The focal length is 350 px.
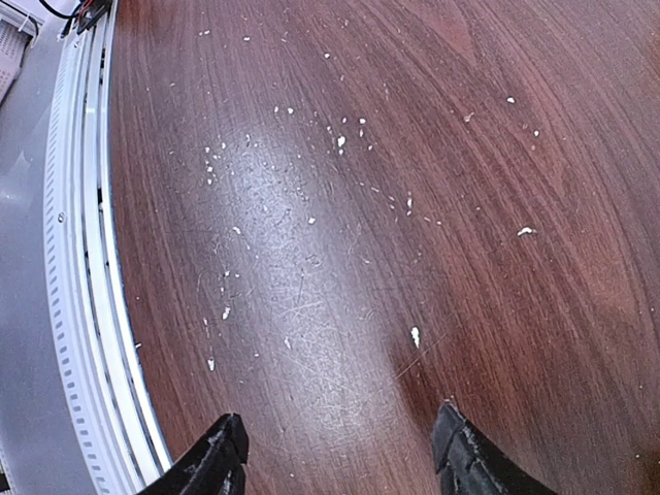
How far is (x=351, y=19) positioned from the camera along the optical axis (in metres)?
0.188

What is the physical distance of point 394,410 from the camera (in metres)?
0.149

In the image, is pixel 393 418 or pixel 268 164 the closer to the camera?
pixel 393 418

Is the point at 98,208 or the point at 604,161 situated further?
the point at 98,208

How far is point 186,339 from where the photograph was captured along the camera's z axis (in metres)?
0.194

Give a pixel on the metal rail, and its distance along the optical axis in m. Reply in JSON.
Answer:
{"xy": [83, 309], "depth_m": 0.236}

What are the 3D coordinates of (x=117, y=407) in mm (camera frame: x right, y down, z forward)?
(-166, 123, 210)

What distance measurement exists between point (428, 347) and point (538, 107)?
0.420ft

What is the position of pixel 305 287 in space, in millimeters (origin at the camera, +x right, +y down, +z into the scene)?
(-15, 21, 172)

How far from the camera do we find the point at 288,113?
192mm

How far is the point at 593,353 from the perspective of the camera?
121 mm

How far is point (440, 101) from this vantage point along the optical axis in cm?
16.2

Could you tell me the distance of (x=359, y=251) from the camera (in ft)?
0.543

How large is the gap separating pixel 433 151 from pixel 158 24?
0.300 metres

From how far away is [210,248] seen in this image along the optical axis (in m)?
0.196

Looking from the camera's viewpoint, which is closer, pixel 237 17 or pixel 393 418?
pixel 393 418

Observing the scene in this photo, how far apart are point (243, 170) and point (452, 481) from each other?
182 mm
